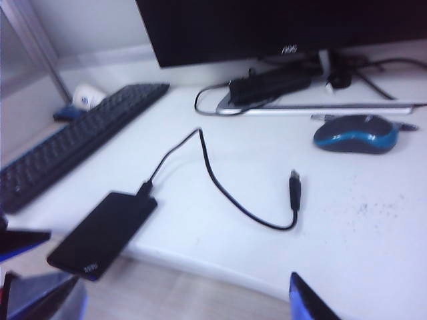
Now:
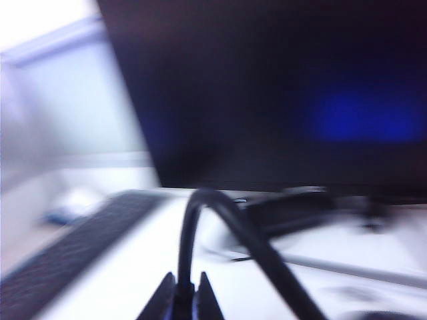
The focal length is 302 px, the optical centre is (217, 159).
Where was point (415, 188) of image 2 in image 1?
[366, 36]
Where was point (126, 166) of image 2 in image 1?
[127, 61]
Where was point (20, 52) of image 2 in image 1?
out of view
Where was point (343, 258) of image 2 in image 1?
[312, 104]
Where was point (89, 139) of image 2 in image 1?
[89, 37]
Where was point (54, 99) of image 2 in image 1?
out of view
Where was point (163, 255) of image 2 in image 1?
[171, 120]
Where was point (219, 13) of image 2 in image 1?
out of view
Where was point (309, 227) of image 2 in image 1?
[288, 91]
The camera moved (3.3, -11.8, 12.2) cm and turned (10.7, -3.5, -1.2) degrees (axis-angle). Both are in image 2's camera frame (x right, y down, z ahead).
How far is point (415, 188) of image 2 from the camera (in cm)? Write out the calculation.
Same point in image 1: (366, 36)
Lens distortion: small
With the camera's turn undone = (366, 36) rotated by (-10.7, 3.5, 1.2) degrees = (383, 98)
Disparity in y = 98 − 188 = -90 px
Pixels from centre = 98 − 159 = -61 px
Depth = (focal length × move down − pixels from centre × move ahead) / disparity = (302 × (-11.8) − (-61) × 12.2) / (-90) = (-3563.6 − (-744.2)) / (-90) = -2819.4 / (-90) = 31.3 cm
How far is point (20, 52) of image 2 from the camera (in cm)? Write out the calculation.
Same point in image 1: out of view, so can't triangulate
Depth ≈ 67.5 cm
